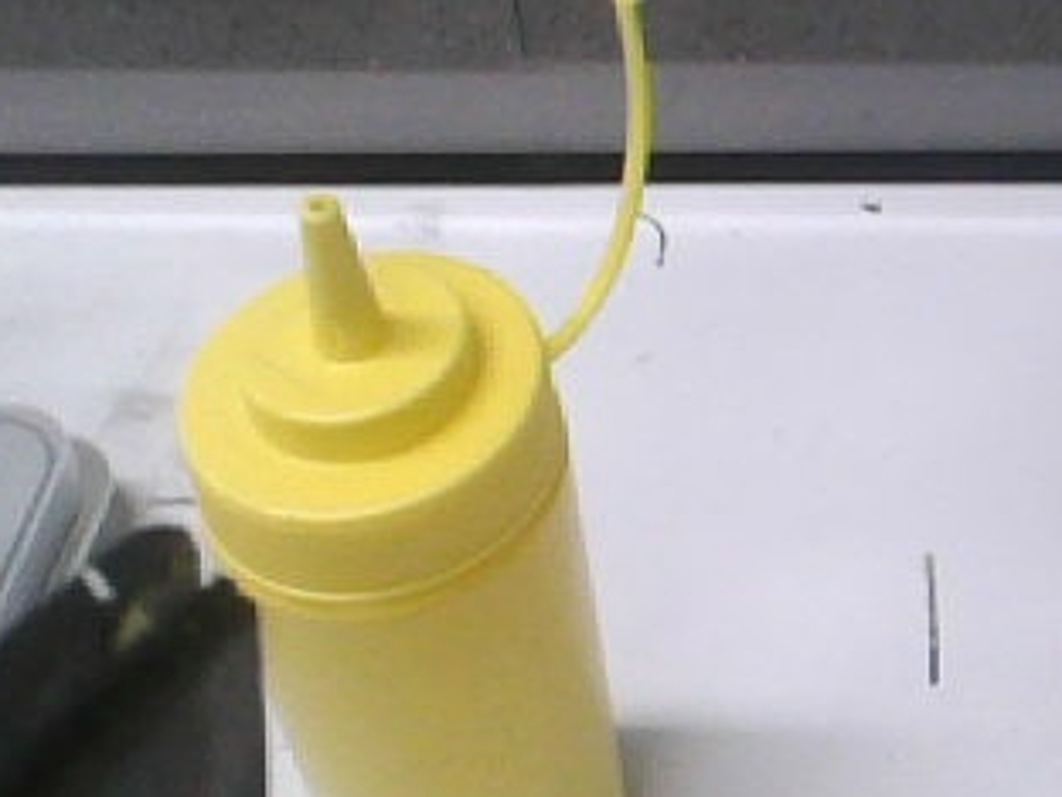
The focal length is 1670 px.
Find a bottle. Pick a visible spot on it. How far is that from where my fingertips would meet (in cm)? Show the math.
Where the fingertips would meet: at (751, 636), depth ≈ 11.7 cm
Bottle: at (372, 427), depth ≈ 25.7 cm
Forward = object depth - fingertip depth = 25.7 - 11.7 = 14.0 cm
Right of the fingertips ≈ -5.4 cm
Down from the fingertips ≈ 0.7 cm
Straight-line distance = sqrt(forward^2 + right^2 + down^2) = sqrt(14.0^2 + (-5.4)^2 + 0.7^2) = 15.0 cm
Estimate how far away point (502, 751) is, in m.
0.304
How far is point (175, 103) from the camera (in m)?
0.547
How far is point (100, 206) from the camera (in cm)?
56.2
